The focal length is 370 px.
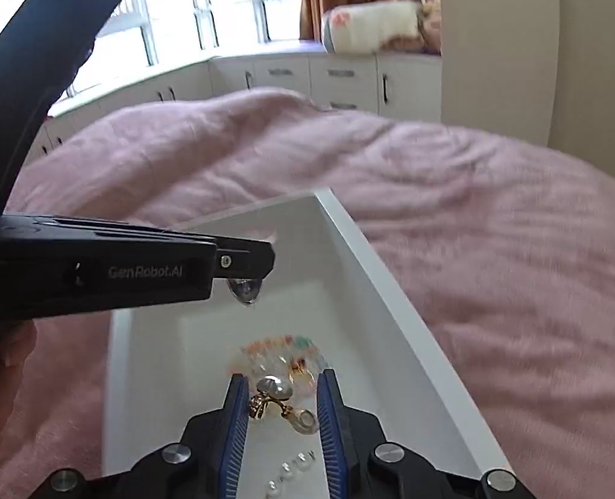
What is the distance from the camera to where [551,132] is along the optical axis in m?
0.963

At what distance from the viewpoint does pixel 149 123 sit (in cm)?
89.3

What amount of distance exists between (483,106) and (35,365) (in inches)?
50.37

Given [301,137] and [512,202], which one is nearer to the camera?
[512,202]

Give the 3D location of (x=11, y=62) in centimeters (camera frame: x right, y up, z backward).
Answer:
(-7.3, 5.0, -6.2)

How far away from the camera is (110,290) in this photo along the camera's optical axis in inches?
3.09

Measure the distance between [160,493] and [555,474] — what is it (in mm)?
257

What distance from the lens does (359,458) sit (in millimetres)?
78

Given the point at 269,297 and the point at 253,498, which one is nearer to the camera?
the point at 253,498

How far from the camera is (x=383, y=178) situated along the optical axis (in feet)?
1.737

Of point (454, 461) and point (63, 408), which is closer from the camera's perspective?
point (454, 461)

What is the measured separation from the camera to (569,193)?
1.483ft

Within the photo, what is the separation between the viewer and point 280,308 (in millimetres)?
346

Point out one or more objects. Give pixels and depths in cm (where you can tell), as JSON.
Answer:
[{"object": "pink bedspread", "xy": [556, 261], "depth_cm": 34.6}, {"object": "jewel", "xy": [244, 291], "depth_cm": 17.7}, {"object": "short pearl string", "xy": [286, 470]}, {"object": "colourful bead bracelet", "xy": [285, 352]}, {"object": "white tray", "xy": [140, 370], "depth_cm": 20.9}]

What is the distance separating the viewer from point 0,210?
0.073 m

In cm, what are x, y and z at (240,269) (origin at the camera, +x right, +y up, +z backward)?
(-3.0, -0.9, -16.6)

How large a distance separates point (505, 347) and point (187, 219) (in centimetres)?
38.5

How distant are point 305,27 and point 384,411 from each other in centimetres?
231.3
